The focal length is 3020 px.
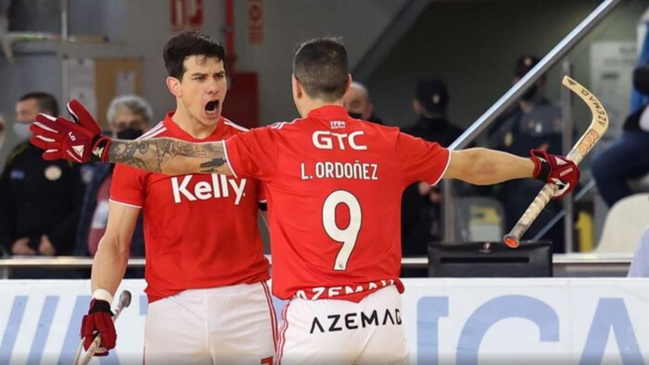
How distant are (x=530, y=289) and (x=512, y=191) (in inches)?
295

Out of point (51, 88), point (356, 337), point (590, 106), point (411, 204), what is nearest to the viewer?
point (356, 337)

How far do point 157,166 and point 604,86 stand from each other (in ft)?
44.1

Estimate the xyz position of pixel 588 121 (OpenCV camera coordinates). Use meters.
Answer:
(1.84, -0.42, 20.97)

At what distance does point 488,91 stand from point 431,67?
1.26 metres

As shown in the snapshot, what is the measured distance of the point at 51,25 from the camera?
88.9ft

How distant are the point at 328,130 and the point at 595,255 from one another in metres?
5.70

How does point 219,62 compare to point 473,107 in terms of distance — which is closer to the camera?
point 219,62

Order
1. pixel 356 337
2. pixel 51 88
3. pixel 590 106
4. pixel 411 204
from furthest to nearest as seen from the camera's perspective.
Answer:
pixel 51 88 → pixel 411 204 → pixel 590 106 → pixel 356 337

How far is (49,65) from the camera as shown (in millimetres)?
26500

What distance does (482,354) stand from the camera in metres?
13.7

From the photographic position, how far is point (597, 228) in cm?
2067

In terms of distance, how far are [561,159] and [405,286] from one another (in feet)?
8.80

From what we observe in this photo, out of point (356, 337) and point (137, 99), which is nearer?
point (356, 337)

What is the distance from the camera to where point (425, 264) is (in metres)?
15.3

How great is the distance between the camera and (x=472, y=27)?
30.9 meters

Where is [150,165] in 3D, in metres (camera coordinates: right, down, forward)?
(-0.62, -0.06, 10.73)

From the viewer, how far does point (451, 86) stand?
2995 centimetres

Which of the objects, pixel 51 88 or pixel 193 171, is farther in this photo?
pixel 51 88

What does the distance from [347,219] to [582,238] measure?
1028 centimetres

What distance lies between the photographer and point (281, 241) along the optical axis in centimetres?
1058

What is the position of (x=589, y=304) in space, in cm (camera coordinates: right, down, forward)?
(120, 55, 1361)

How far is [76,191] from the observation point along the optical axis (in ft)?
66.8
